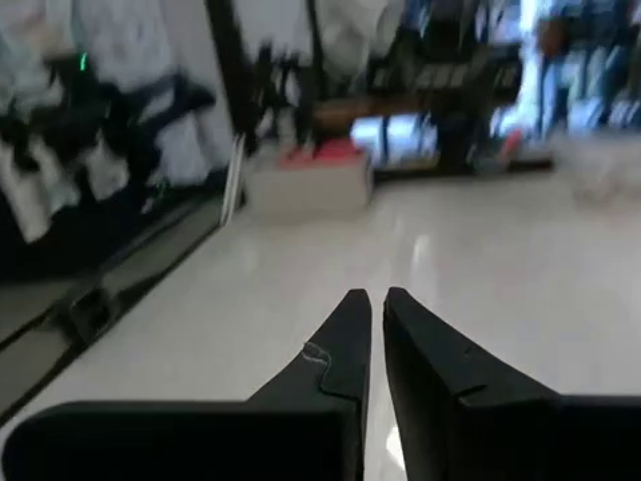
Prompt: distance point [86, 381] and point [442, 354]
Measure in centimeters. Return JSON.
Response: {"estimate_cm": 40}

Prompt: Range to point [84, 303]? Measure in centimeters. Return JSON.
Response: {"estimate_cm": 42}

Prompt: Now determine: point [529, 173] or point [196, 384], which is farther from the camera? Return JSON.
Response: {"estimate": "point [529, 173]"}

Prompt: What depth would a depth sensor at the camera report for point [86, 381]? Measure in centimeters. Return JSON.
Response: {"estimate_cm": 39}

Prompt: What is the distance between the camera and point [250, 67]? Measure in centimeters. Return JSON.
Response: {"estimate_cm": 71}

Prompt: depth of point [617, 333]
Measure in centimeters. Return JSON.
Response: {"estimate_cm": 32}

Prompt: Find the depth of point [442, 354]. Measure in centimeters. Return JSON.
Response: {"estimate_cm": 7}

